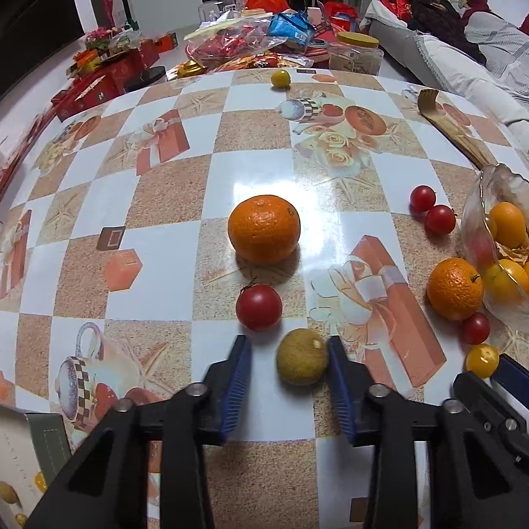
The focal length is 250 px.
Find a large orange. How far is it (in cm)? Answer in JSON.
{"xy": [264, 229], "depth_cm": 11.9}
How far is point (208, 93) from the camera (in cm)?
21.9
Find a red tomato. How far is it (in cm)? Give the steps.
Location: (259, 307)
Edge pixels: (259, 283), (259, 331)
Size in the image = 331 - 283 = 48 px
Real size ≈ 2.3 cm
Distance from the camera = focal length * real size / size in the image = 250 * 2.3 / 48 = 12.0 cm
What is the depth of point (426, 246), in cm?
15.1
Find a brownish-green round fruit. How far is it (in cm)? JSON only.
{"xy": [302, 357], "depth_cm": 10.5}
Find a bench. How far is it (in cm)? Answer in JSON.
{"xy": [213, 171], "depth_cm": 17.0}
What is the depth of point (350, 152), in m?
0.179
